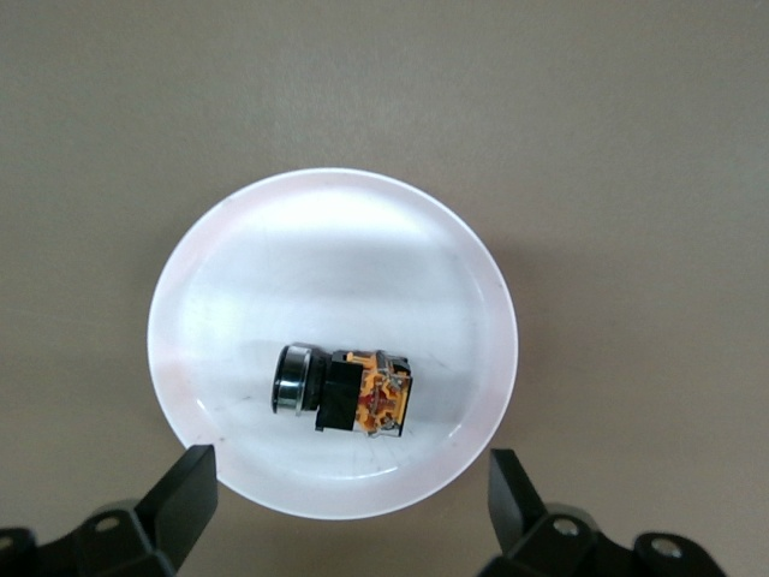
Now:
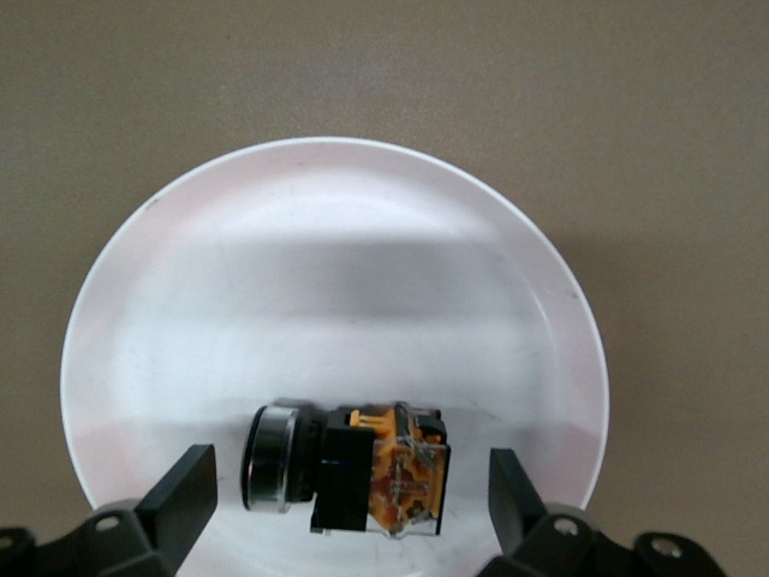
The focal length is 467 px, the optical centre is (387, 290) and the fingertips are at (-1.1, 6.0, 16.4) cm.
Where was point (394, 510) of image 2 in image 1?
[372, 418]
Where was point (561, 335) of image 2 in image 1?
[492, 312]
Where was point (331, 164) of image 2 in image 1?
[348, 185]
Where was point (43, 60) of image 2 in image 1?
[147, 91]
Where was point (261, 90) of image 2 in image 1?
[303, 128]
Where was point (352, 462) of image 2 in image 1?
[347, 385]
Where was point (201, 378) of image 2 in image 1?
[241, 324]
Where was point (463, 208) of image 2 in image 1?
[433, 222]
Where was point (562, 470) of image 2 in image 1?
[485, 407]
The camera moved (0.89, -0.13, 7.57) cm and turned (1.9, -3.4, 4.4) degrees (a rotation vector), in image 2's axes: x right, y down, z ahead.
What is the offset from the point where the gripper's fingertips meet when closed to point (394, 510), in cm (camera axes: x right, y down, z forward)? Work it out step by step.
Same point in image 1: (372, 418)
Lens distortion: small
Corrected for the turn = (372, 418) rotated by (-1.9, 3.4, -4.4) degrees = (410, 435)
Shift in y = 435 − 510 = -75 px
Pixels from centre = 435 − 290 = 145 px
Depth = (focal length × move down − pixels from centre × move ahead) / shift = (467 × (-0.13) − 145 × 7.57) / (-75) = (-60.71 − 1097.65) / (-75) = -1158.36 / (-75) = 15.4 cm
Right of the camera = (x − centre x) × depth / focal length = (394 − 387) × 15.4 / 467 = 0.2 cm
Down from the camera = (y − centre y) × depth / focal length = (510 − 290) × 15.4 / 467 = 7.3 cm
From the fingertips = (right, down, depth) − fingertips = (0.2, 7.3, 15.4) − (-1.1, 6.0, 16.4) = (1.3, 1.3, -1.0) cm
Between the fingers? maybe
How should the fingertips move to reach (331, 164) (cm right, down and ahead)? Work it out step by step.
Same point in image 1: (348, 185)
Lens distortion: small
Corrected for the turn = (348, 185) rotated by (-1.9, 3.4, -4.4) degrees = (369, 204)
Shift in y = 204 − 164 = 40 px
Pixels from centre = 204 − 290 = -86 px
Depth = (focal length × move down − pixels from centre × move ahead) / shift = (467 × (-0.13) − (-86) × 7.57) / 40 = (-60.71 − (-651.02)) / 40 = 590.31 / 40 = 14.8 cm
Right of the camera = (x − centre x) × depth / focal length = (331 − 387) × 14.8 / 467 = -1.8 cm
Down from the camera = (y − centre y) × depth / focal length = (164 − 290) × 14.8 / 467 = -4.0 cm
From the fingertips = (right, down, depth) − fingertips = (-1.8, -4.0, 14.8) − (-1.1, 6.0, 16.4) = (-0.7, -10.0, -1.6) cm
Between the fingers? no
